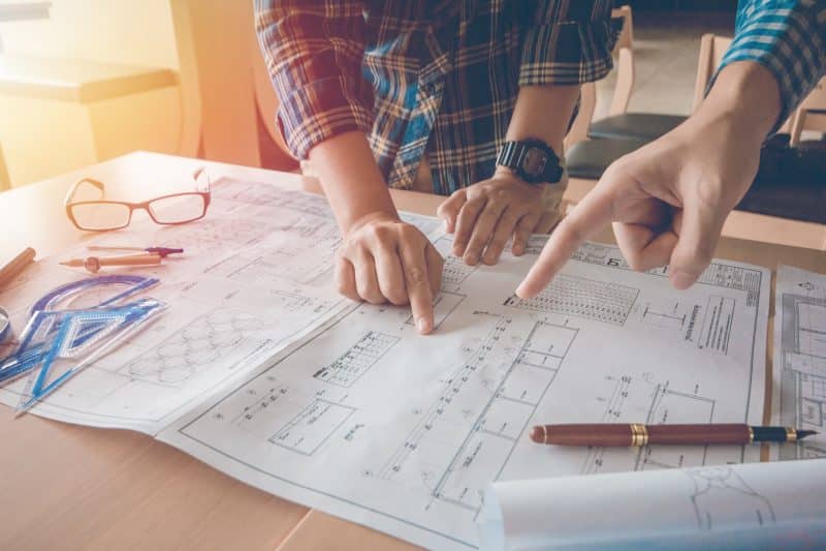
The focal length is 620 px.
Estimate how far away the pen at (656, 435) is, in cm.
34.9
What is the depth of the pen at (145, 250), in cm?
62.6
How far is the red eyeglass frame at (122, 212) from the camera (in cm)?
73.0
